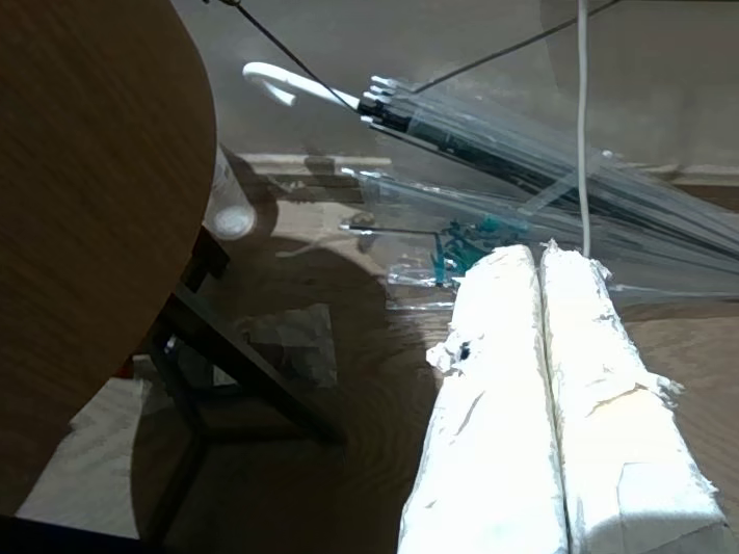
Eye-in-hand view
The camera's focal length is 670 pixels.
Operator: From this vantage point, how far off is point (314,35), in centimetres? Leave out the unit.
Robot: 65.8
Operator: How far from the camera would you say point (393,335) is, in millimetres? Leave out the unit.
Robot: 784
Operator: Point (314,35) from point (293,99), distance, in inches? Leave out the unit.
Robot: 3.4
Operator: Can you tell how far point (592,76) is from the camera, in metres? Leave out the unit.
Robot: 0.639
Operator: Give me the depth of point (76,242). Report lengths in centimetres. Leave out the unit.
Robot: 29.8
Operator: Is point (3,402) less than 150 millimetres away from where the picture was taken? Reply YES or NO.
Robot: NO
